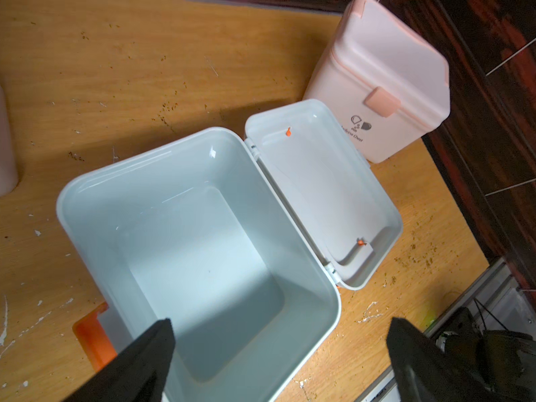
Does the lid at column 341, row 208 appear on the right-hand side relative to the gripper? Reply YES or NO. YES
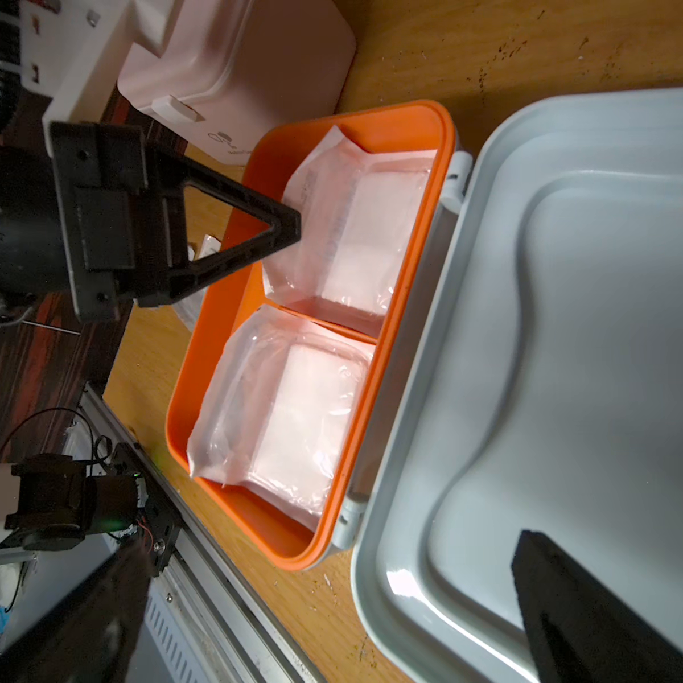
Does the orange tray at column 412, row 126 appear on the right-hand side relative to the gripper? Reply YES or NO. YES
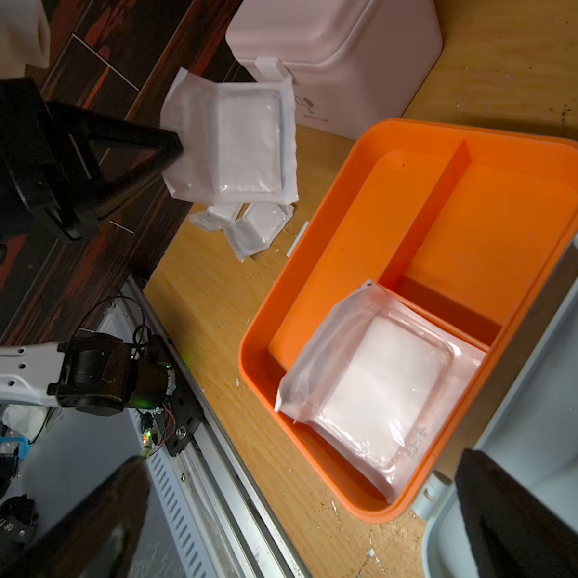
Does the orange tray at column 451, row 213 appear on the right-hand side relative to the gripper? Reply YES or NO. YES
